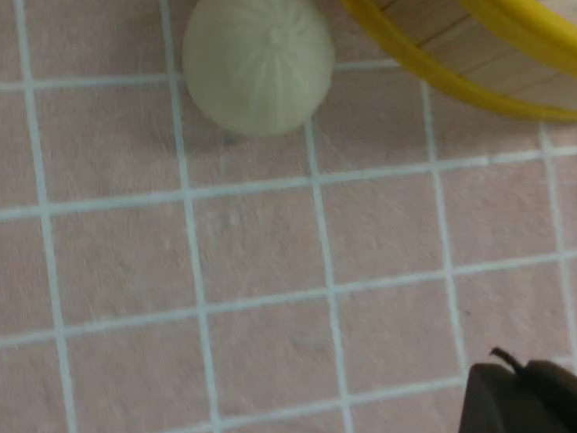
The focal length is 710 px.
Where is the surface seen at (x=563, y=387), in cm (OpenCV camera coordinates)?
(4.0, 2.5, 10.7)

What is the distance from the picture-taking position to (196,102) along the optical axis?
24.2 centimetres

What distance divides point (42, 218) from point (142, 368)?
6.1 centimetres

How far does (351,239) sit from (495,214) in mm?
60

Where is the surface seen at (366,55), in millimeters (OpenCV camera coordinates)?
(29, -61, 272)

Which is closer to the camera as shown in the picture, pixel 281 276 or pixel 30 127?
pixel 30 127

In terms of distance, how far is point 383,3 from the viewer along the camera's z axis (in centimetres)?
25.5

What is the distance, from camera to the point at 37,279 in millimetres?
231

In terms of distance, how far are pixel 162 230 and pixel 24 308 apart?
2.08 inches

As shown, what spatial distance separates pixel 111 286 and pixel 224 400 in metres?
0.056

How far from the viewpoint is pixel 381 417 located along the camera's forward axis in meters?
0.262

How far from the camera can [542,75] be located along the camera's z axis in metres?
0.244

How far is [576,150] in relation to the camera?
11.66 inches

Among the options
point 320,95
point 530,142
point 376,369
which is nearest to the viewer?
point 320,95

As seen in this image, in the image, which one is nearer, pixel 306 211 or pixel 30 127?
pixel 30 127

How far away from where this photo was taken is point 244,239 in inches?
9.94

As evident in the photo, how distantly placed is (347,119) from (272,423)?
0.378 ft

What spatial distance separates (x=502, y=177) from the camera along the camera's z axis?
0.935 ft

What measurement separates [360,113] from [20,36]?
12.4 centimetres

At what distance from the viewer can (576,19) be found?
25.2 centimetres

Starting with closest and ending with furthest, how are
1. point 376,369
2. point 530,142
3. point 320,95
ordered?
point 320,95 → point 376,369 → point 530,142

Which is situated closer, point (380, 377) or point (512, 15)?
point (512, 15)

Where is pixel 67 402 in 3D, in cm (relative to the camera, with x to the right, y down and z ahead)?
(-7.4, 6.2, 23.1)
